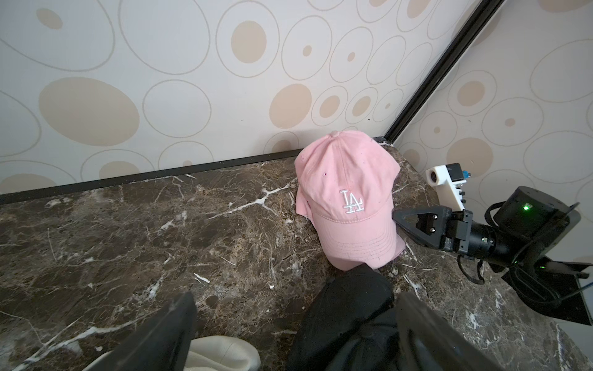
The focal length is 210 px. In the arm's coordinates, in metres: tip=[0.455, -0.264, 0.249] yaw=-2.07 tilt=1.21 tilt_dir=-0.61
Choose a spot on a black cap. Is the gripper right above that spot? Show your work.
Black cap: pixel (355, 298)
Where the gripper would land: (244, 349)
Gap right in the image ≈ 0.132 m
Gap up in the image ≈ 0.050 m
Image right, in the arm's axes = (cos(yaw), sin(yaw)) = (cos(-2.07), sin(-2.07)) = (-0.479, -0.878)
Image up, in the arm's axes = (-sin(yaw), cos(yaw)) = (0.878, -0.479)
Move = gap right × image right + gap up × image up = 0.132 × (-0.479, -0.878) + 0.050 × (0.878, -0.479) = (-0.019, -0.140) m
Target = tip + move = (0.455, -0.264) + (-0.019, -0.140) = (0.436, -0.404) m
Distance to move = √((-0.019)² + (-0.140)²) = 0.141 m
Lined up (within 0.02 m)? 0.141 ≥ 0.02, so no
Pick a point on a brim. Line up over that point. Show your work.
Brim: pixel (367, 241)
Where the gripper would land: (244, 349)
Gap right in the image ≈ 0.169 m
Gap up in the image ≈ 0.130 m
Image right, in the arm's axes = (cos(yaw), sin(yaw)) = (cos(-2.07), sin(-2.07)) = (-0.479, -0.878)
Image up, in the arm's axes = (-sin(yaw), cos(yaw)) = (0.878, -0.479)
Move = gap right × image right + gap up × image up = 0.169 × (-0.479, -0.878) + 0.130 × (0.878, -0.479) = (0.033, -0.211) m
Target = tip + move = (0.455, -0.264) + (0.033, -0.211) = (0.488, -0.475) m
Distance to move = √(0.033² + (-0.211)²) = 0.214 m
Lined up to begin with (within 0.02 m)? 0.214 ≥ 0.02, so no
